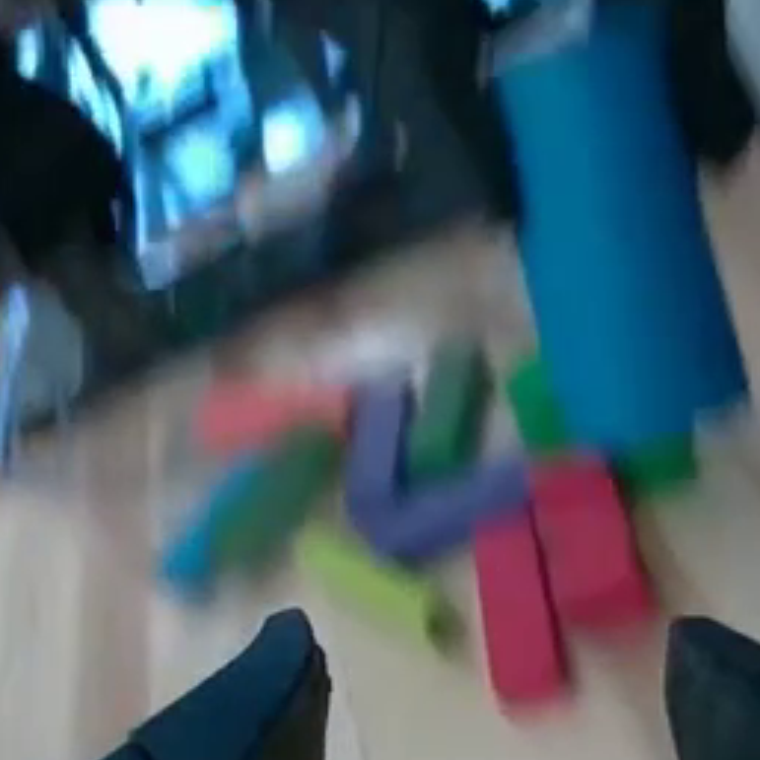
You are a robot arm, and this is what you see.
### Can you estimate how wide the blue cylinder at (640, 344) actually is (centimetres)?
2.7 centimetres

### Which is closer to where the photo was taken from, the blue cylinder at (640, 344) or the green block at (448, 421)?
The blue cylinder

### Longest visible extent of the blue cylinder at (640, 344) (centimetres)?
5.9 centimetres

